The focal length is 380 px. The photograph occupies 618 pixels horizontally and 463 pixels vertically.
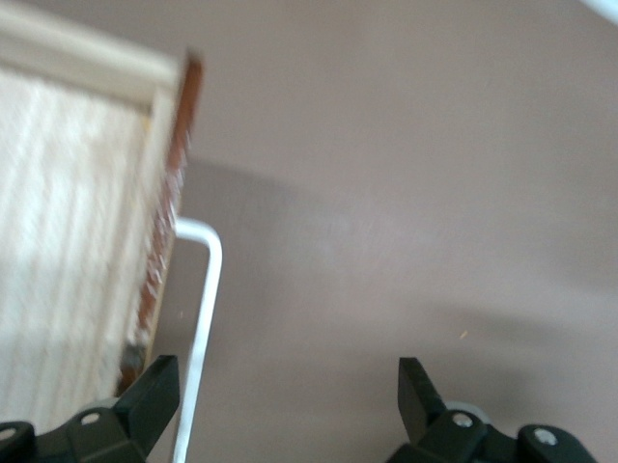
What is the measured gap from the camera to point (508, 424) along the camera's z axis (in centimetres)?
45.0

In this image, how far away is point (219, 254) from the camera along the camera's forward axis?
13.82 inches

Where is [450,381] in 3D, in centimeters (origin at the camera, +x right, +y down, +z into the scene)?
(15.9, 16.7, 42.7)

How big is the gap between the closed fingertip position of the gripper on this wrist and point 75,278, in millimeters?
147

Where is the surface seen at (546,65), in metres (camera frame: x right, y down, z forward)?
(0.310, -0.227, 0.492)

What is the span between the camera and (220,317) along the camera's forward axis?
0.35 metres

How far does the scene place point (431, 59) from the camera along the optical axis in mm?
433

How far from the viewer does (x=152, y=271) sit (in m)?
0.17

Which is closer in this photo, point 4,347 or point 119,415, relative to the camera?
point 119,415

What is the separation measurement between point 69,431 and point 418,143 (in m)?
0.41

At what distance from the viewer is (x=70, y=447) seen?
9.5 cm

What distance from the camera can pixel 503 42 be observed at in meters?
0.47

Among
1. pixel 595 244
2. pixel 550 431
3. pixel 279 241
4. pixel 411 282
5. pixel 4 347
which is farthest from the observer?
pixel 595 244

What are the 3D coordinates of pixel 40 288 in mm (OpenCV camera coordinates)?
(-158, 31, 215)

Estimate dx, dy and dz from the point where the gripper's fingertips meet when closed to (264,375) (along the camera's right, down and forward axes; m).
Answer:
(-0.036, 0.073, 0.196)

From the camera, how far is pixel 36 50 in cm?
18.7

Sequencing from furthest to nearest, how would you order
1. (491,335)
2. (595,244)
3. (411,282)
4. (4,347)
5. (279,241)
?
(595,244) → (491,335) → (411,282) → (279,241) → (4,347)

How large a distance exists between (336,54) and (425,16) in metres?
0.13

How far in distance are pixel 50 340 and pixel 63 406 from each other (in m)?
0.04

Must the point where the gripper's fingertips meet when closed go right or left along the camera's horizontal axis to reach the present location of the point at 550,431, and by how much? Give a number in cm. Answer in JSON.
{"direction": "right", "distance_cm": 7.2}

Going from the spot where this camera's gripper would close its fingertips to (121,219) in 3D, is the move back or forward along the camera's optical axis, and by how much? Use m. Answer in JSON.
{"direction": "forward", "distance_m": 0.064}

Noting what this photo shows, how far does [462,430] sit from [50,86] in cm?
26.4

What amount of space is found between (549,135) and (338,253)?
33.9 centimetres

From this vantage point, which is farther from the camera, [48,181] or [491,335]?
[491,335]

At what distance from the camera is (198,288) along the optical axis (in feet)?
1.13

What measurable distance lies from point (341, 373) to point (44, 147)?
0.32 meters

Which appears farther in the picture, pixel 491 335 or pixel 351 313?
pixel 491 335
